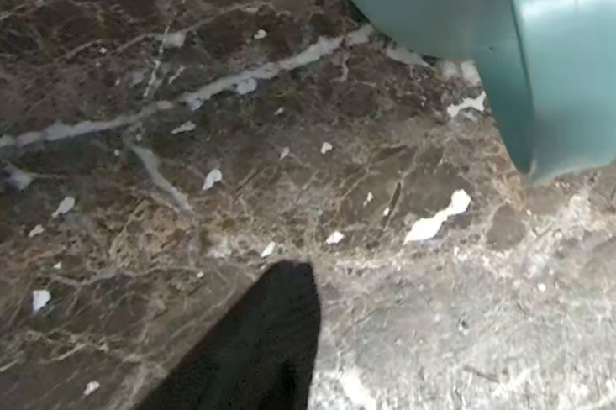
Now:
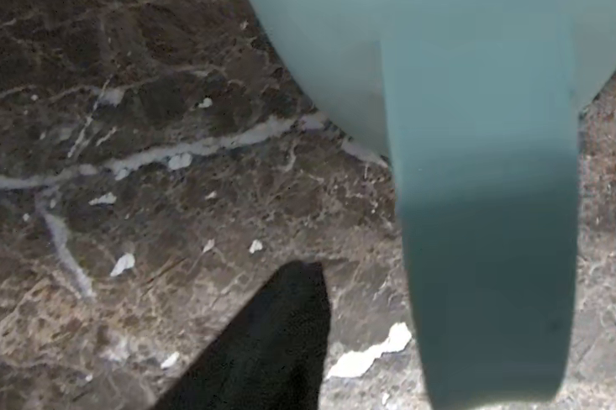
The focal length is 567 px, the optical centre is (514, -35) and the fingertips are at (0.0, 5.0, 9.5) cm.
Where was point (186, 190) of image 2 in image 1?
[257, 109]
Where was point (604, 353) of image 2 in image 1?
out of view
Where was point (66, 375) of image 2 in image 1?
[180, 275]
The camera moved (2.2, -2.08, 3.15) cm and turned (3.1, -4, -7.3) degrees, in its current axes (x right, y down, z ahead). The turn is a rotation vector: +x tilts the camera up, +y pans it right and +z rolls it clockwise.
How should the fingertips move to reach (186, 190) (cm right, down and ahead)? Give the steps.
Match in image 1: (257, 109)
Lens distortion: small
Without the rotation = (257, 109) rotated by (-3.1, 4, 7.3) degrees = (282, 106)
Parallax in x = 282 - 186 = 96 px
Pixels from centre = 282 - 514 = -232 px
Depth = (focal length × move right - pixels from centre × move ahead) / parallax = (567 × 2.2 - (-232) × 3.15) / 96 = (1247.4 - (-730.8)) / 96 = 1978.2 / 96 = 20.6 cm
Right of the camera ≈ -11.9 cm
Down from the camera ≈ 7.7 cm
From the fingertips = (right, down, depth) - fingertips = (-11.9, 7.7, 20.6) - (0.0, 5.0, 9.5) = (-11.9, 2.7, 11.1) cm
Would closing now pinch that exact spot? no
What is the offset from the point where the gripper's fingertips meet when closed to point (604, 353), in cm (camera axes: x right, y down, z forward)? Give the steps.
Match in image 1: out of view, so can't triangulate
Depth ≈ 20.3 cm
Right of the camera ≈ 3.2 cm
Down from the camera ≈ 13.0 cm
From the fingertips = (right, down, depth) - fingertips = (3.2, 13.0, 20.3) - (0.0, 5.0, 9.5) = (3.2, 8.0, 10.8) cm
Would closing now pinch that exact spot? no
